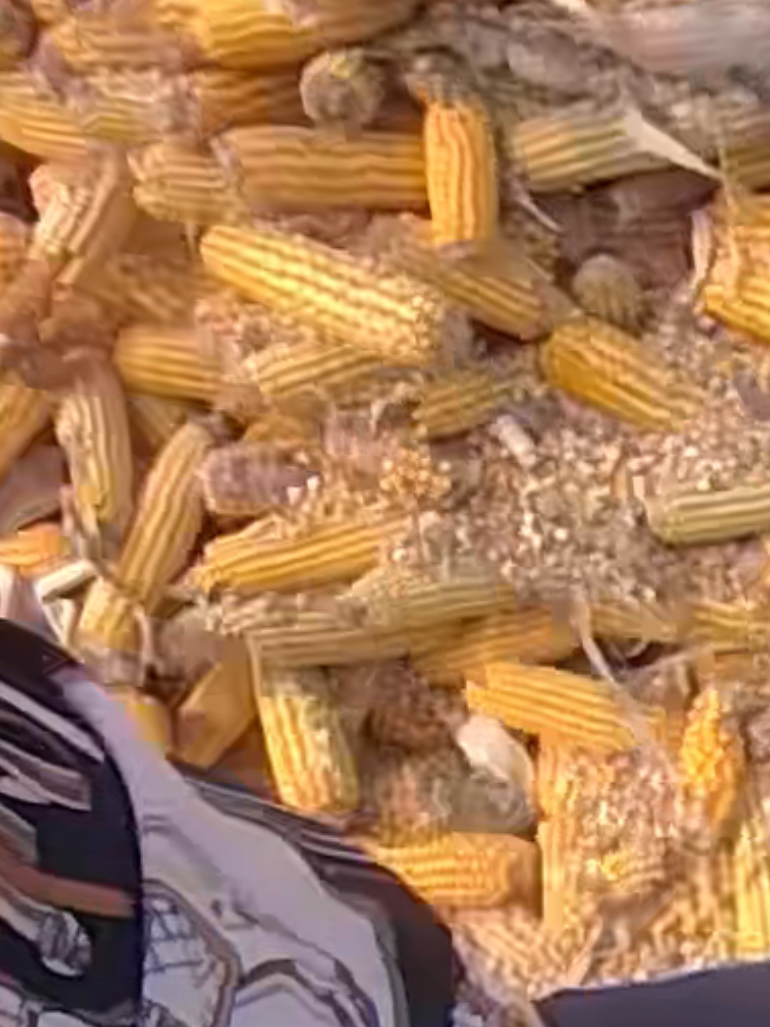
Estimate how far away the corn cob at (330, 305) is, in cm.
85.3
